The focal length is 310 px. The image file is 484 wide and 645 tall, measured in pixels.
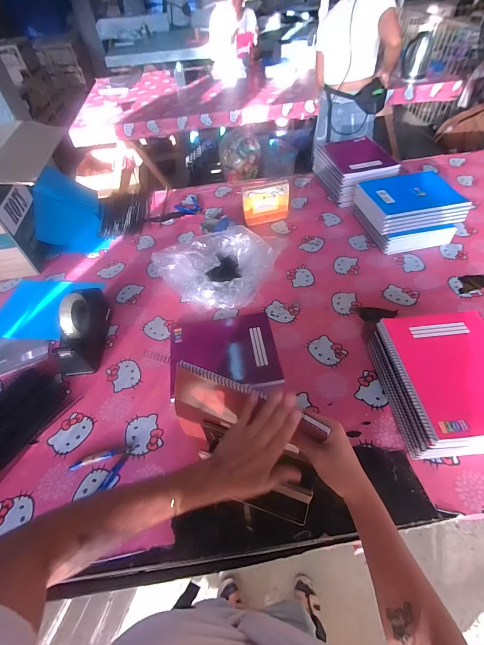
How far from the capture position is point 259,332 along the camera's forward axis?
2.521 ft

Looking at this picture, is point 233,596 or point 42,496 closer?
point 42,496

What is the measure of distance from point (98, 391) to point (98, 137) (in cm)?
215.1

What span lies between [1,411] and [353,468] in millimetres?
682

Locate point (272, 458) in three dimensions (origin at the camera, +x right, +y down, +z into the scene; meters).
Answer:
(0.042, 0.188, 0.426)

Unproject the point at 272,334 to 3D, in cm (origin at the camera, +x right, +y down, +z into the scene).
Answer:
(7.5, 3.0, 76.5)

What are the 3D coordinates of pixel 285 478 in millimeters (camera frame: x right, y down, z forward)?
(60, 215, 422)

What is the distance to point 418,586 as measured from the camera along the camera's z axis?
13.49 inches

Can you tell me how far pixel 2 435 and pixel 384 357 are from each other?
0.792 meters

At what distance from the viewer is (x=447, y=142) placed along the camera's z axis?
6.724 ft

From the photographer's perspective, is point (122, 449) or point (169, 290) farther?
point (169, 290)

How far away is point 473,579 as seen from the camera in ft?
3.842

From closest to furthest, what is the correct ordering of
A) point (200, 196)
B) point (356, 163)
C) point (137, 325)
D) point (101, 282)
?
point (137, 325) < point (101, 282) < point (356, 163) < point (200, 196)

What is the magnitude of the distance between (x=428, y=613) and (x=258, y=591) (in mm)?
1116

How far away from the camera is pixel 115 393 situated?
0.698 metres

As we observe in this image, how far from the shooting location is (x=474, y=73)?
190.4 centimetres

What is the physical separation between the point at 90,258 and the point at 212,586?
1.297m

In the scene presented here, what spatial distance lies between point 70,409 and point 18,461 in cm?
12.5

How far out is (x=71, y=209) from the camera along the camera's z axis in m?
1.143

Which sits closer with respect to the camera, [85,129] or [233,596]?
[233,596]

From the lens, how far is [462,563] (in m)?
1.200

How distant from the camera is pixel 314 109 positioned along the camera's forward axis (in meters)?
2.066

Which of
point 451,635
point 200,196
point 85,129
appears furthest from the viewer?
point 85,129
